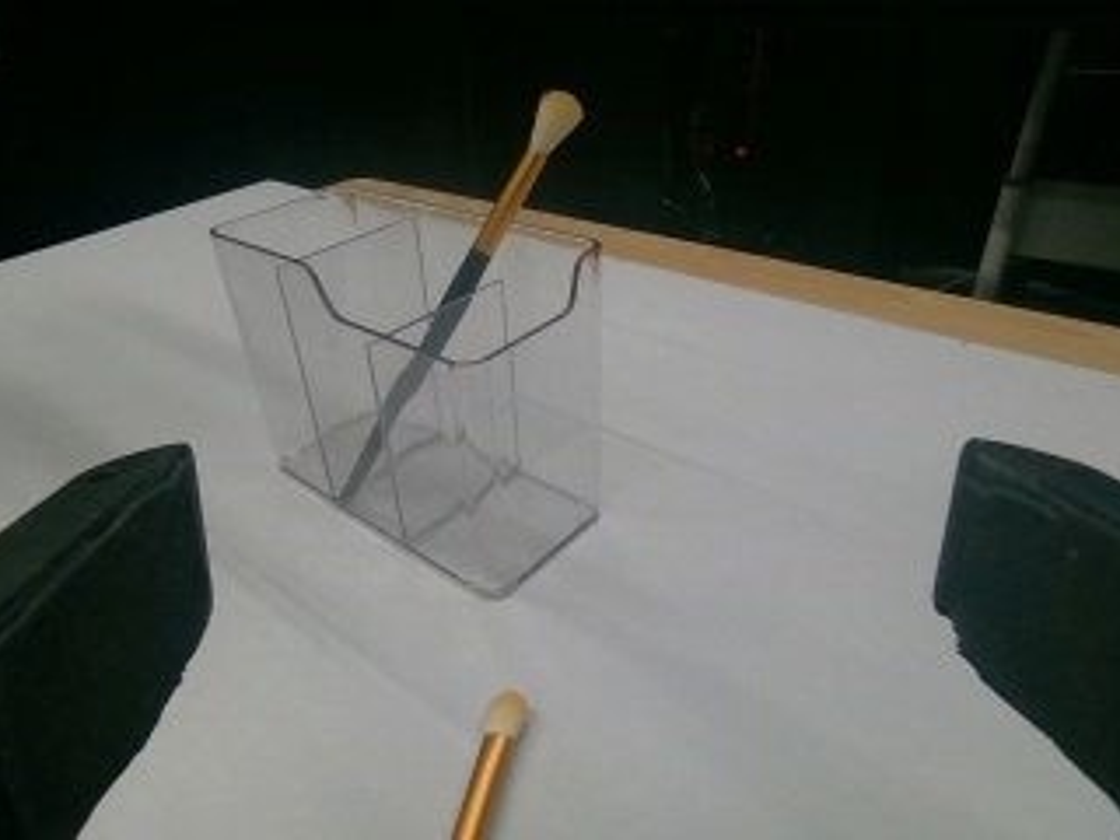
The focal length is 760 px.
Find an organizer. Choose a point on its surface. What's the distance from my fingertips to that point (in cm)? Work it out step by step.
Where the fingertips would meet: at (562, 464), depth ≈ 11.2 cm
Organizer: at (439, 411), depth ≈ 21.0 cm
Ahead = object depth - fingertip depth = 21.0 - 11.2 = 9.8 cm
Right of the fingertips ≈ -2.6 cm
Down from the fingertips ≈ -0.9 cm
Total distance = √(ahead² + right² + down²) = √(9.8² + (-2.6)² + (-0.9)²) = 10.2 cm
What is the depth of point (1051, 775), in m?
0.18
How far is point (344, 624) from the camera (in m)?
0.24
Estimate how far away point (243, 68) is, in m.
0.91
